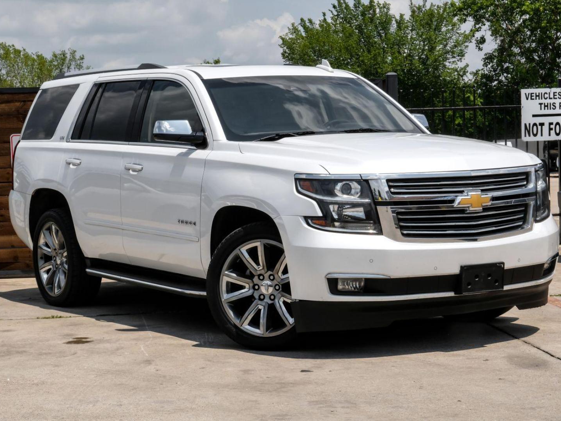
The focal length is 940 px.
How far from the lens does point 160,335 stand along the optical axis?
663 cm

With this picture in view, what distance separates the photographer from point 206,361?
5694mm

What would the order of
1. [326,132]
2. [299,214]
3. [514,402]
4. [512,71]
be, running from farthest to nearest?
[512,71] > [326,132] > [299,214] > [514,402]

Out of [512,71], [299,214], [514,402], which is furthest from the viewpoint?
[512,71]

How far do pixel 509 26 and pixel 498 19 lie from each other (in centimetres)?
78

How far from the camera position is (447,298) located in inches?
223

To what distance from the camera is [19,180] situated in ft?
28.1

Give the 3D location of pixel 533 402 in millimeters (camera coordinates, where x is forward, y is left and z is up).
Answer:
(4576, -1237, -939)

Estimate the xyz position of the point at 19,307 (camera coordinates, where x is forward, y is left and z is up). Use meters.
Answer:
(8.16, 2.26, -0.84)

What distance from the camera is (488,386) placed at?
491 centimetres

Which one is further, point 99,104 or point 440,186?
point 99,104

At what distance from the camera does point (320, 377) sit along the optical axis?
521 centimetres

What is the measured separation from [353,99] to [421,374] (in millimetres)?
2674

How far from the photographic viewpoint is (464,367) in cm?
538

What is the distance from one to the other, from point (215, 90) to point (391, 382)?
8.85 ft

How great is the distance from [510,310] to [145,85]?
333 centimetres

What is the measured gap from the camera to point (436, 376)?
5.17 metres

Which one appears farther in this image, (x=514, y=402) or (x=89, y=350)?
(x=89, y=350)

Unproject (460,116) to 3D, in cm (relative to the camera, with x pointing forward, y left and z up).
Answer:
(3672, -704, 367)

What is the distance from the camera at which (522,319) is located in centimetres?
692

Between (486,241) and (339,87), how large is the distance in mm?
2148

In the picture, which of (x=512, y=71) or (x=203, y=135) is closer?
(x=203, y=135)

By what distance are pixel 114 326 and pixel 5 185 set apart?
389 centimetres
